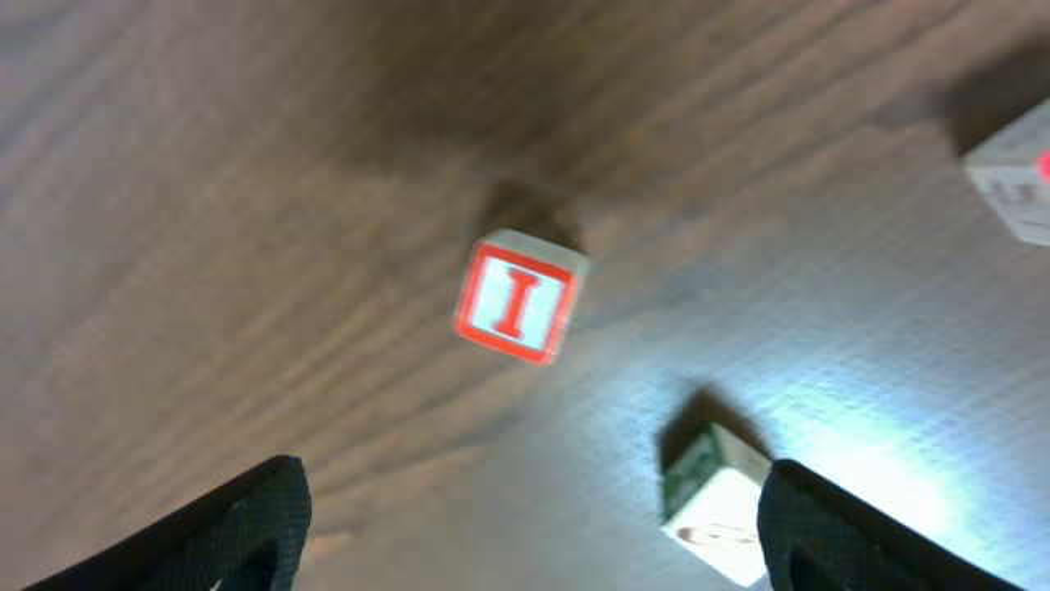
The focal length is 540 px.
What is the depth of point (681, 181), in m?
0.17
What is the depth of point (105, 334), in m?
0.23
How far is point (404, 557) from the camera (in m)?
0.22
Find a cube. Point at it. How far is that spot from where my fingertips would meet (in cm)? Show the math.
Where the fingertips would meet: at (523, 484), depth ≈ 9.5 cm
Cube: at (522, 281), depth ≈ 15.0 cm
Ahead = object depth - fingertip depth = 15.0 - 9.5 = 5.5 cm
Right of the fingertips ≈ -0.1 cm
Down from the fingertips ≈ -3.8 cm
Straight-line distance = √(ahead² + right² + down²) = √(5.5² + (-0.1)² + (-3.8)²) = 6.7 cm
